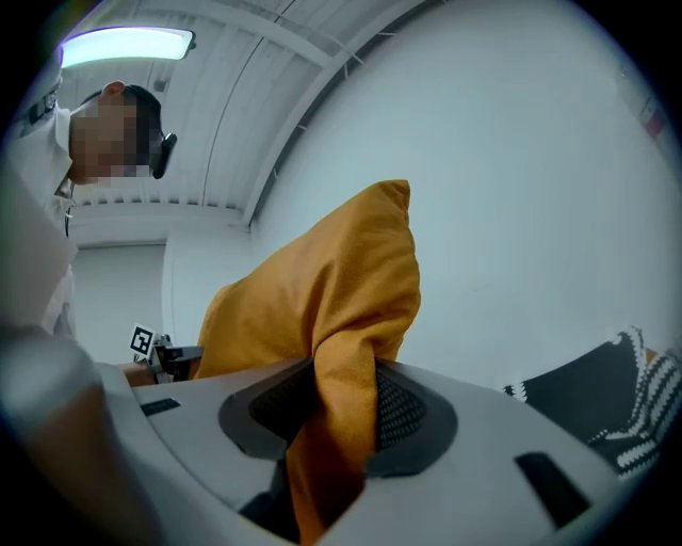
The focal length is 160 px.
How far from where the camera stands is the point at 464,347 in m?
0.47

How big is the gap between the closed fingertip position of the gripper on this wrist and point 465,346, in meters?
0.61

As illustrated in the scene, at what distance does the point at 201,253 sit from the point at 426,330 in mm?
2105

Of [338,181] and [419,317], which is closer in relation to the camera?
[419,317]

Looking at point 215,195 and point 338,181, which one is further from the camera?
point 215,195

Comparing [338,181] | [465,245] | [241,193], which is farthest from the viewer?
[241,193]

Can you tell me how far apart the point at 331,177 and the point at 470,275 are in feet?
3.04

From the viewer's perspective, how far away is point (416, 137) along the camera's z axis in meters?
0.54

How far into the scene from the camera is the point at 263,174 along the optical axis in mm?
1430

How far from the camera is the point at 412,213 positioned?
59.6 centimetres

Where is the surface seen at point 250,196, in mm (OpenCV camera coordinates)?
(-1050, -917, 1616)

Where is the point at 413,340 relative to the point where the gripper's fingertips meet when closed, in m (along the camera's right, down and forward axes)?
(0.309, 0.218, 0.501)

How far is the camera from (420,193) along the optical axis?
1.858 feet

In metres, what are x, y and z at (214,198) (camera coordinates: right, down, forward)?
(-1.567, -0.951, 1.574)

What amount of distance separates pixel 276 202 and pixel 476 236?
169.4 cm

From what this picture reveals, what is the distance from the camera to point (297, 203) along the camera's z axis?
121.9 centimetres

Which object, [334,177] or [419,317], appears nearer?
[419,317]

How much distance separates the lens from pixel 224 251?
5.302 ft

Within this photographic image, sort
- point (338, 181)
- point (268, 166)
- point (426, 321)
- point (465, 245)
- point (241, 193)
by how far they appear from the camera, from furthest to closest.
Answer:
point (241, 193) > point (268, 166) > point (338, 181) > point (426, 321) > point (465, 245)

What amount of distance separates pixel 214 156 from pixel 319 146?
113.1 centimetres

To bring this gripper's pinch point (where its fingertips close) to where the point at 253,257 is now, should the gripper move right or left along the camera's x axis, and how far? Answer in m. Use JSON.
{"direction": "left", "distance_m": 1.076}

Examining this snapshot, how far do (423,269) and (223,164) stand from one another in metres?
2.05

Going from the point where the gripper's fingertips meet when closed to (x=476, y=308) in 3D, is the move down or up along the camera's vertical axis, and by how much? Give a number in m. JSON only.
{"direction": "down", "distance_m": 0.059}

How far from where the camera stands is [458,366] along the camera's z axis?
18.66 inches

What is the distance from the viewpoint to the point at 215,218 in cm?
161.3

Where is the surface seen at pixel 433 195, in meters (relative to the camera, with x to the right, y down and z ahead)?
(0.353, -0.307, 0.531)

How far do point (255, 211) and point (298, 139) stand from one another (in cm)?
112.2
